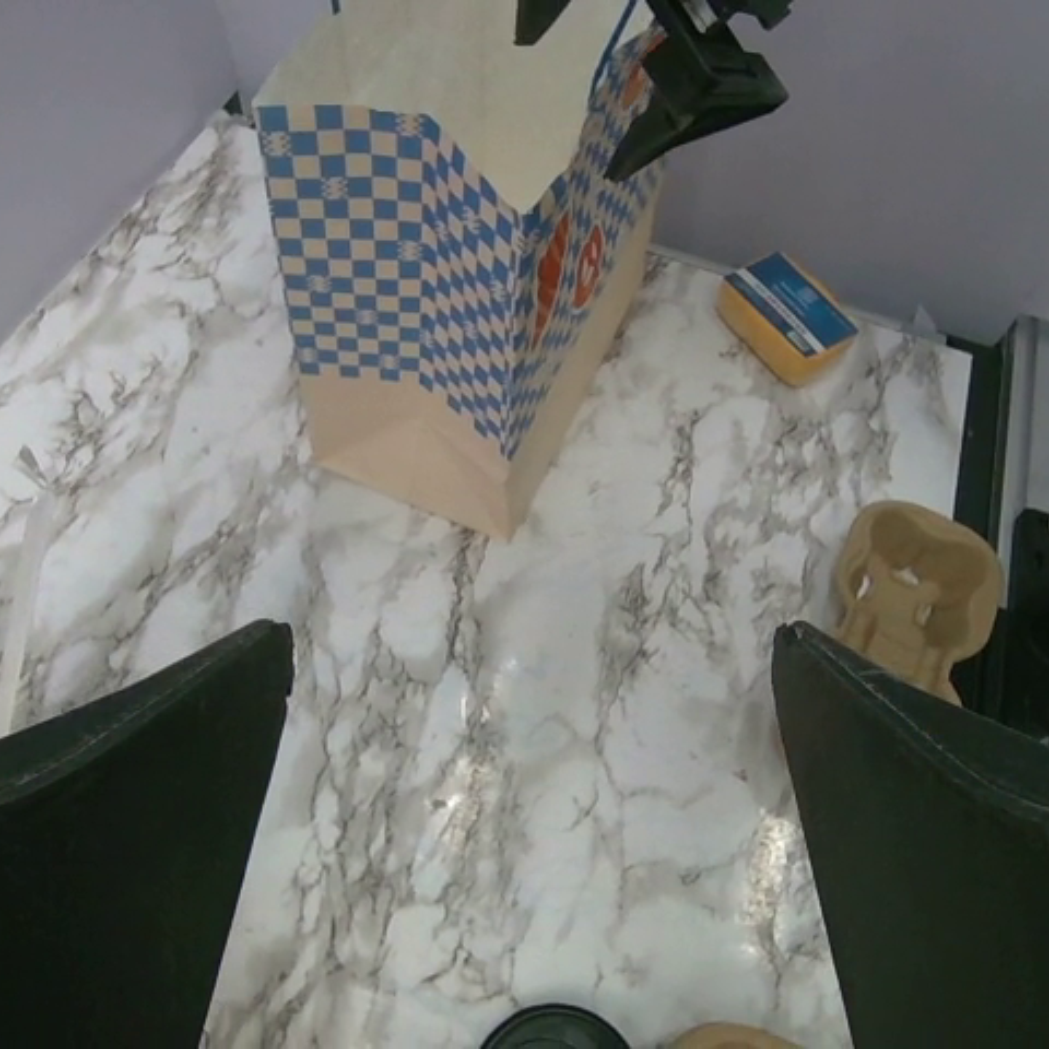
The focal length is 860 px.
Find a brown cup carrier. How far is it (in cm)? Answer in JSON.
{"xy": [921, 584], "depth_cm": 60.2}
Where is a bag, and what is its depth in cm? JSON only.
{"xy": [460, 245], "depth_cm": 40.7}
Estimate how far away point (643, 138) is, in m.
0.341
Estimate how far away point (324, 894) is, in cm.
47.0
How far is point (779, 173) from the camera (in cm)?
70.2
